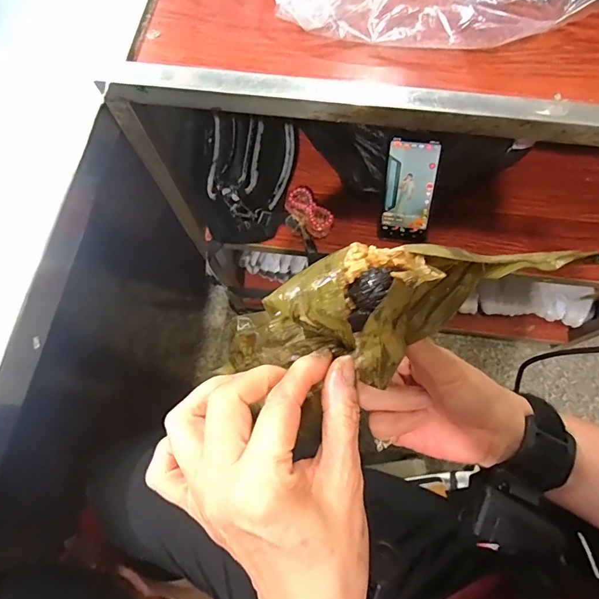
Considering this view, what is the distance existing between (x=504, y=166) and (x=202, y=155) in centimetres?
48.3

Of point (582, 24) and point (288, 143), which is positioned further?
point (288, 143)

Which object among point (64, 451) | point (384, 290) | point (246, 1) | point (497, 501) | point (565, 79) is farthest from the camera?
point (64, 451)

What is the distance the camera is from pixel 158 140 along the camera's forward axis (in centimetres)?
48.4

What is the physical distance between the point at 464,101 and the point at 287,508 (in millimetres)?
356

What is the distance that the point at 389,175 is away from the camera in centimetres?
61.3

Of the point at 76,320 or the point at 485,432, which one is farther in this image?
the point at 76,320

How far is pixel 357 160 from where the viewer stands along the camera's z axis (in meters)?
0.637

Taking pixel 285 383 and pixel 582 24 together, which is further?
pixel 582 24

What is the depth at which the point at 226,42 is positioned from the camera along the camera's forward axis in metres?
0.406

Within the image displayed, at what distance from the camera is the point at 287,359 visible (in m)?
0.247

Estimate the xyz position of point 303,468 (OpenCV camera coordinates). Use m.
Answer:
(0.002, 0.074, 0.197)

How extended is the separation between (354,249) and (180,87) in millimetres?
278

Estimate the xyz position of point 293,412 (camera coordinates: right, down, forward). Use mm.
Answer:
(-2, 50, 198)

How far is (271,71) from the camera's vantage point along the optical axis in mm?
395

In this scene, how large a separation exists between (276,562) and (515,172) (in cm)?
70.6

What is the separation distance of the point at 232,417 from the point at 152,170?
407 mm

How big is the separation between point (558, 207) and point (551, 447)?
1.837ft

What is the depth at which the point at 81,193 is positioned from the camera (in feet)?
1.343

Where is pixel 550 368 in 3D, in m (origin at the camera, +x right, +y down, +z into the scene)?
(0.612, 0.164, 1.033)

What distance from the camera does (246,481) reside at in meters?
0.182

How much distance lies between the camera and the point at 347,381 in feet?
0.703

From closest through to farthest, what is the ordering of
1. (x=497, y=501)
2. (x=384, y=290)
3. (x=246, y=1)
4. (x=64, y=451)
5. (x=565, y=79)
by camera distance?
(x=384, y=290) < (x=497, y=501) < (x=565, y=79) < (x=246, y=1) < (x=64, y=451)
